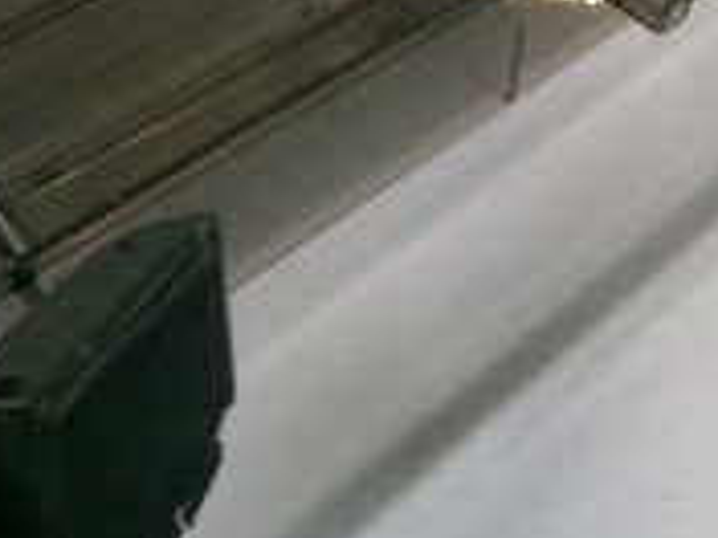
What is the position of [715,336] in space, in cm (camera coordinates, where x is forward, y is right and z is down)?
(19.0, 8.0, 1.5)

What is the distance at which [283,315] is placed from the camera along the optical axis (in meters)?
0.203

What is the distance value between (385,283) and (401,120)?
87 millimetres

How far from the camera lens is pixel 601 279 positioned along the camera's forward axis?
20.0 cm

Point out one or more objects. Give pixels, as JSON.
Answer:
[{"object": "drawer", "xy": [226, 26]}]

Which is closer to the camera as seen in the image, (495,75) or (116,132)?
(495,75)

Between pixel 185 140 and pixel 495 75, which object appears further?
pixel 185 140

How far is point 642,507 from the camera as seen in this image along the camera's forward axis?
0.174 metres

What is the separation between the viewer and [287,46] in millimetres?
204

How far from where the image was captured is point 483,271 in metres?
0.204

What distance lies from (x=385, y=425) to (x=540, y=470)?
0.109ft

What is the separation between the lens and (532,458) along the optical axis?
18.1cm

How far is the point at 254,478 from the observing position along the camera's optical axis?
186 mm

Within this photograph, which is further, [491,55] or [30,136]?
[30,136]

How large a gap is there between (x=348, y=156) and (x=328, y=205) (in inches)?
0.40

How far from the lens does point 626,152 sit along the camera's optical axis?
0.216 m

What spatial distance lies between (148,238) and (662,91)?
0.177 metres

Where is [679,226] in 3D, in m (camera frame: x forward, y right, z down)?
(0.205, 0.077, -0.010)
